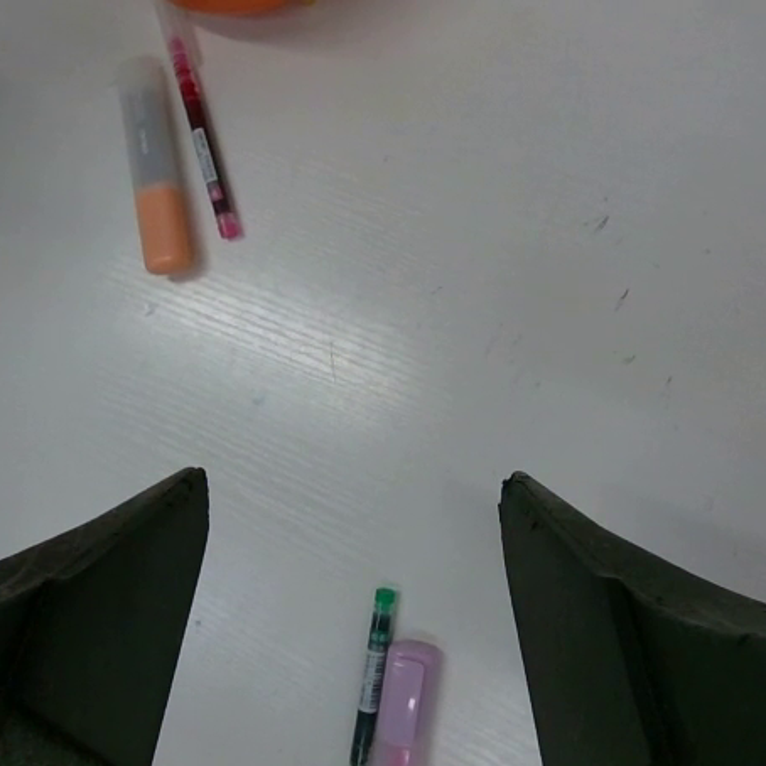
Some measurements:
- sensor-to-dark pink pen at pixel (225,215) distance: 34 cm
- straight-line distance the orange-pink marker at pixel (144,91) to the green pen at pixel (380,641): 31 cm
